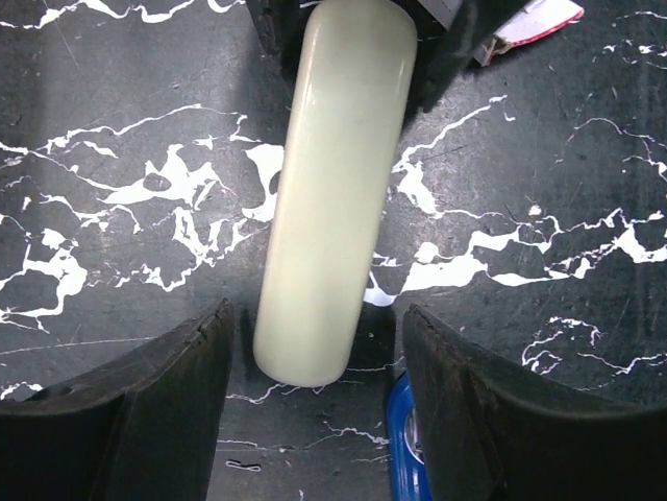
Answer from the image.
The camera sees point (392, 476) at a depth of 16.3 cm.
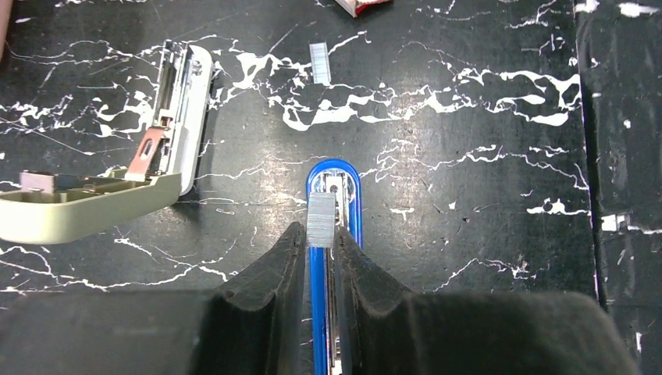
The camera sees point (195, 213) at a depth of 23.0 cm.
